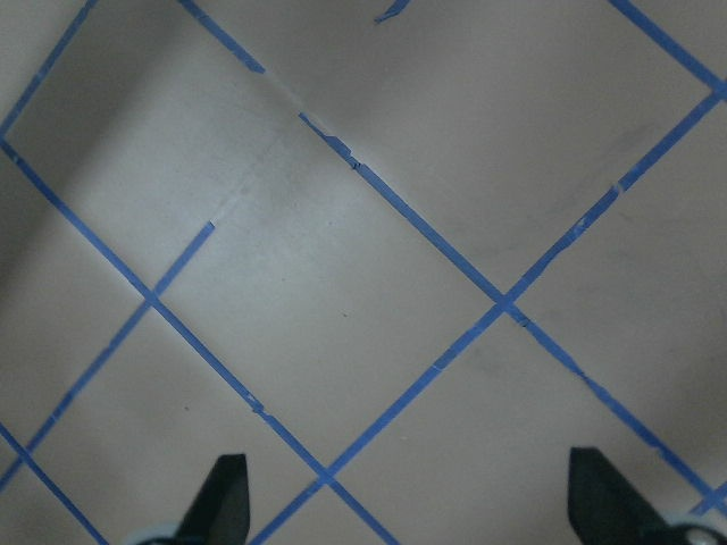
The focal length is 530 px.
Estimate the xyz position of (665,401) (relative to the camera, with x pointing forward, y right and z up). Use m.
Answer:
(0.440, 0.248, -0.112)

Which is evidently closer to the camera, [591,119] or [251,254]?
[591,119]

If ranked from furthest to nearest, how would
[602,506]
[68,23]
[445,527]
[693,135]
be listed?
[68,23] > [445,527] > [693,135] > [602,506]

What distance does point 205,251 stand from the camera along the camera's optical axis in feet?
1.692

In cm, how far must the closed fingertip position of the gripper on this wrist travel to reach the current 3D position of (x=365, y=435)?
35.3

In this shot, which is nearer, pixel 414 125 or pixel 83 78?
pixel 414 125

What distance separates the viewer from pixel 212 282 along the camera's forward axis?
0.517 meters

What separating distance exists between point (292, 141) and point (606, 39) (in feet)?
0.917

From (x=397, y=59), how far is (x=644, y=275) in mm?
280

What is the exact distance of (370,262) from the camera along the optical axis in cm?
48.2

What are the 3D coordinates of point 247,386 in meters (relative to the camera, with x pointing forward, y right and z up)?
(0.519, -0.122, -0.116)

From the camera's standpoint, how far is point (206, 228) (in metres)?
0.513

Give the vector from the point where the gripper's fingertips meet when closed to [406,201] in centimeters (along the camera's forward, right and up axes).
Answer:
(31.1, 2.1, 12.1)

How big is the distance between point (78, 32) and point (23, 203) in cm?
18.7

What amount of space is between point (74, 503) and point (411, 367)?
0.411 m

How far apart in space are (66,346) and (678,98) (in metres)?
0.627

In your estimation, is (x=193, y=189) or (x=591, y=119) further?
(x=193, y=189)

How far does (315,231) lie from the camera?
49.1 centimetres

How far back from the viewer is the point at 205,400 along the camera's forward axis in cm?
53.0

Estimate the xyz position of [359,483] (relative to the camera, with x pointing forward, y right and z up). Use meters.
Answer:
(0.504, -0.010, -0.206)

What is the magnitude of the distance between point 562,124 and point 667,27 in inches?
4.21

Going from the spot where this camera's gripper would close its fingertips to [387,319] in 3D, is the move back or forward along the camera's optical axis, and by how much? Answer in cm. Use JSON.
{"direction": "forward", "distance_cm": 32.4}

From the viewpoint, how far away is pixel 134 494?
1.826ft

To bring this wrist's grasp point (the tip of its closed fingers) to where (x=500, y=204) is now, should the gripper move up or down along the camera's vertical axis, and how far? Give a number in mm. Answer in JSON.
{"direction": "up", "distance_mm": 115}

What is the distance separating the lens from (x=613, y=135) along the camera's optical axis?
0.431 metres

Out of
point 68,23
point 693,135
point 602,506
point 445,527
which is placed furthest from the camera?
point 68,23

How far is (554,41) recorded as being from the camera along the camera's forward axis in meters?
0.434
